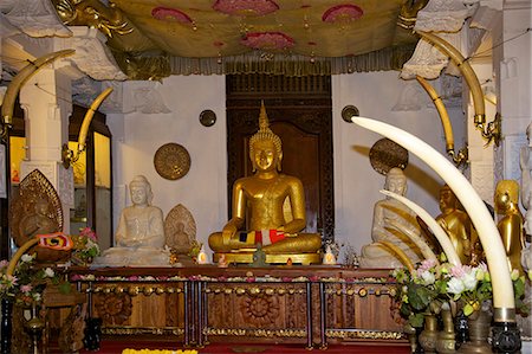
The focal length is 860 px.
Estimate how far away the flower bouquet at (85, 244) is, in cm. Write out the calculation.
Edges: (85, 227), (85, 265)
Actual size ≈ 30.3 cm
Size in pixels = 265 - 227 = 38 px
Depth = focal length * actual size / size in pixels = 860 * 30.3 / 38 = 685.7 cm
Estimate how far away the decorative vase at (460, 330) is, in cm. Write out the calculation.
Edges: (459, 312), (461, 345)
Actual size ≈ 12.2 cm
Size in pixels = sqrt((461 - 459)^2 + (345 - 312)^2) = 33 px
Depth = focal length * actual size / size in pixels = 860 * 12.2 / 33 = 317.9 cm
